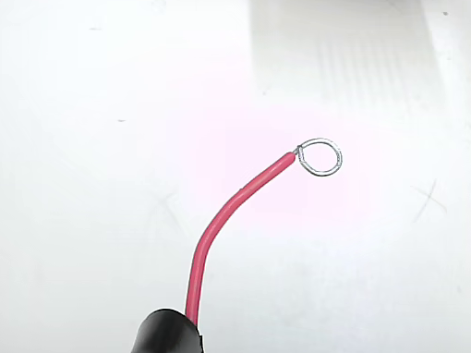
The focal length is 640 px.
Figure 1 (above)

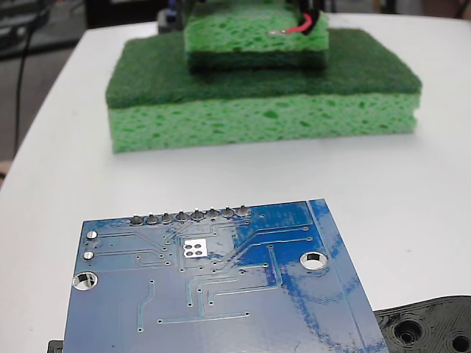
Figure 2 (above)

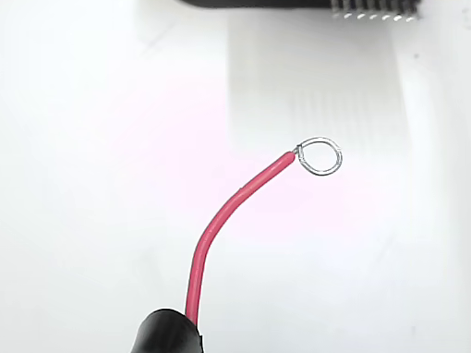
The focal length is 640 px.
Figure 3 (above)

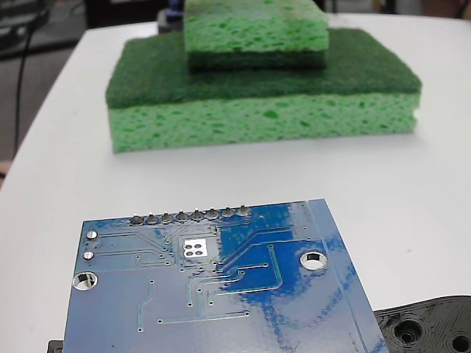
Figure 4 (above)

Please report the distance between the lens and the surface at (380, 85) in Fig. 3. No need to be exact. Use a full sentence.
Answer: The surface at (380, 85) in Fig. 3 sits 32 cm from the camera.
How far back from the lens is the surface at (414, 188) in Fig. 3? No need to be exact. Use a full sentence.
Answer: From the lens, the surface at (414, 188) in Fig. 3 is about 29 cm away.
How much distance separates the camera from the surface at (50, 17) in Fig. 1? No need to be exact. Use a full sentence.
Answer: The camera's distance to the surface at (50, 17) in Fig. 1 comes out to 30 cm.
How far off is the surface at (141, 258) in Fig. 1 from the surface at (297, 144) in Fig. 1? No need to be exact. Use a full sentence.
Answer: Measured point to point, the surface at (297, 144) in Fig. 1 and the surface at (141, 258) in Fig. 1 are 8 cm apart.
